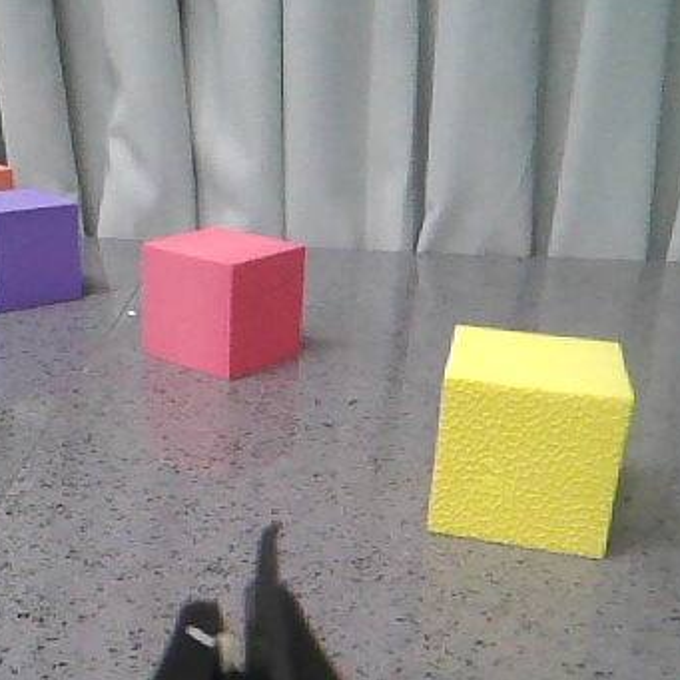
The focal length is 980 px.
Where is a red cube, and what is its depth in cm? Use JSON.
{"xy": [222, 288], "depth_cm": 47.6}
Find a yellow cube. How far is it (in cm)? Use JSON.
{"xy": [537, 405], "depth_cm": 32.4}
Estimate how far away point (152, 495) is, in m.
0.374
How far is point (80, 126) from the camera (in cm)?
76.8
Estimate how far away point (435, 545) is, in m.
0.344
